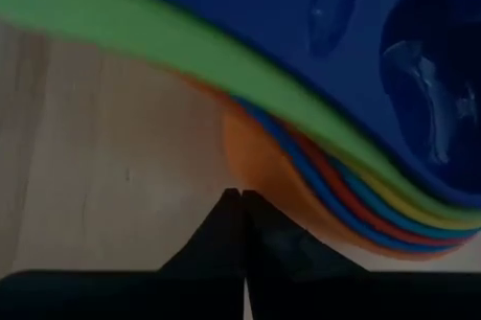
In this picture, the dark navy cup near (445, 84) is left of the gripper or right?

right

